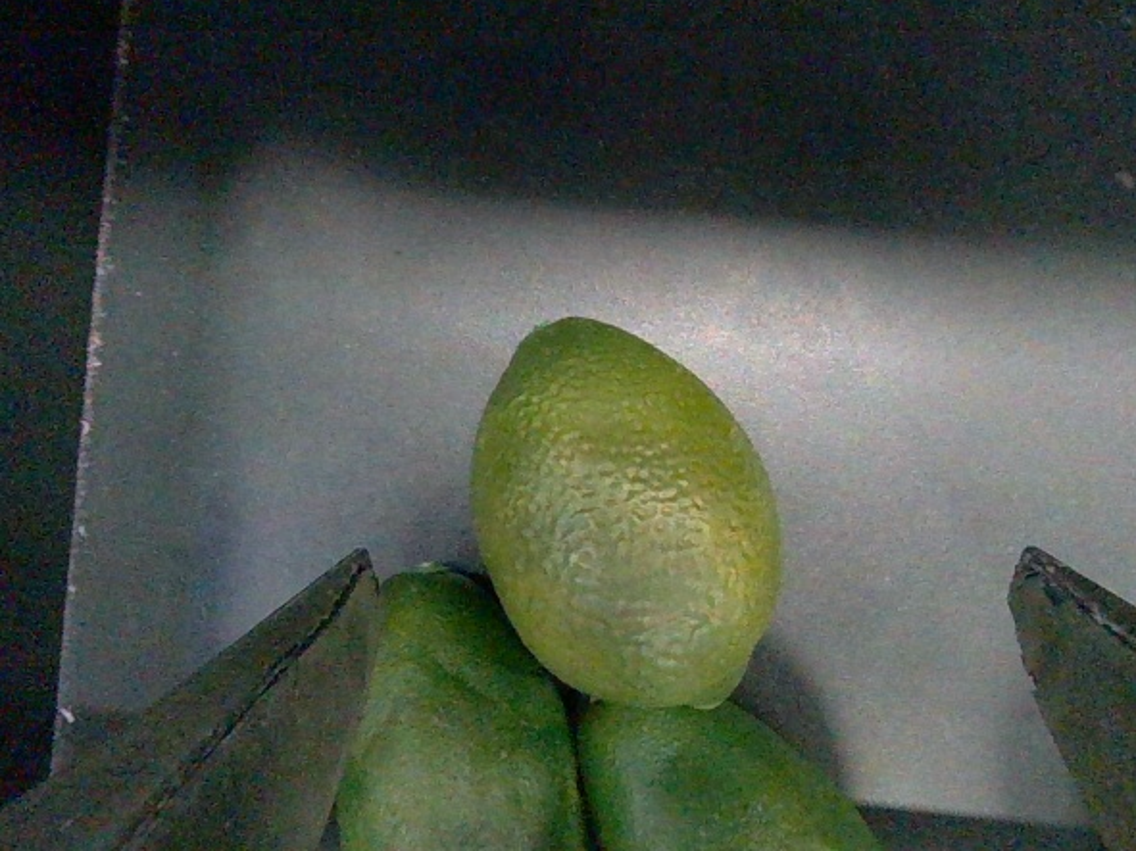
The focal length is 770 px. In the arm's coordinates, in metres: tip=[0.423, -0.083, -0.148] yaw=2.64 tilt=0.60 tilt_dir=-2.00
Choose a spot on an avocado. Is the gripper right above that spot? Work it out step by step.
Avocado: at (625, 508)
Spot straight below the gripper: (668, 539)
Error right in the image ~ -0.007 m
Error up in the image ~ 0.005 m
Image right, in the arm's axes = (cos(yaw), sin(yaw)) = (cos(2.64), sin(2.64)) = (-0.877, 0.481)
Image up, in the arm's axes = (-sin(yaw), cos(yaw)) = (-0.481, -0.877)
Move = error right * image right + error up * image up = -0.007 * (-0.877, 0.481) + 0.005 * (-0.481, -0.877) = (0.004, -0.008) m
New position = tip + move = (0.423, -0.083) + (0.004, -0.008) = (0.427, -0.091) m
Distance to move = sqrt(0.004**2 + (-0.008)**2) = 0.009 m
Lined up (within 0.02 m)? 0.009 < 0.02, so yes
